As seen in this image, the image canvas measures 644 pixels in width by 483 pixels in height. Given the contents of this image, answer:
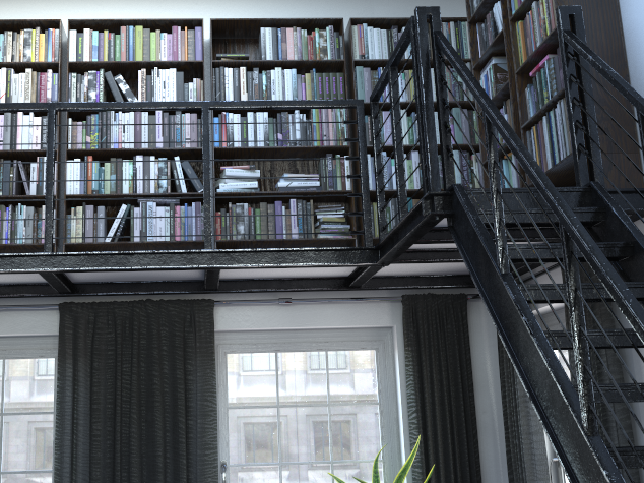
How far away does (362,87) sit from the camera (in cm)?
570

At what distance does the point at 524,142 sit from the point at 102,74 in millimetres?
2632

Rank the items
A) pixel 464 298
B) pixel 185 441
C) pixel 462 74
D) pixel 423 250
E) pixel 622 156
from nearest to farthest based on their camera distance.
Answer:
pixel 462 74 → pixel 622 156 → pixel 423 250 → pixel 185 441 → pixel 464 298

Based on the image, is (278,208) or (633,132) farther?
(278,208)

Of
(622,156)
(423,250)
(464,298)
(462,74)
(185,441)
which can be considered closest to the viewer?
(462,74)

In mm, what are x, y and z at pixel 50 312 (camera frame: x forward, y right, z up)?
(5425, -1664, -438)

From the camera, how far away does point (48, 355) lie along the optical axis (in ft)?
18.0

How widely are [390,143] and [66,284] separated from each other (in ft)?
7.13

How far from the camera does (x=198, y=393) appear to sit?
533 cm

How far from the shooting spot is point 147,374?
534cm

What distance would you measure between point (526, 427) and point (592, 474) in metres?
2.65

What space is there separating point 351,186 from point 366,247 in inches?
33.4

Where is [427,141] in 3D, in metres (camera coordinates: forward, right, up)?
(3.76, 0.43, 0.41)

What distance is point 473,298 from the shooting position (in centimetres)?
571

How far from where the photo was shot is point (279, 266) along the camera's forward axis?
15.5ft

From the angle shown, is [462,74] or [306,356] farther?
[306,356]

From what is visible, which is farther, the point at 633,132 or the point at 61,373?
the point at 61,373

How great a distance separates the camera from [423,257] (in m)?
4.84

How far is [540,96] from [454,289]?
5.87 ft

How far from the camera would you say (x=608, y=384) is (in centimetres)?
273

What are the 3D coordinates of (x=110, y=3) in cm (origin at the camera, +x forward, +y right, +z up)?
(588, -142, 159)

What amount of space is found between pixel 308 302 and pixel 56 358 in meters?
1.60

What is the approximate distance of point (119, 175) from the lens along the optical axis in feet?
17.7
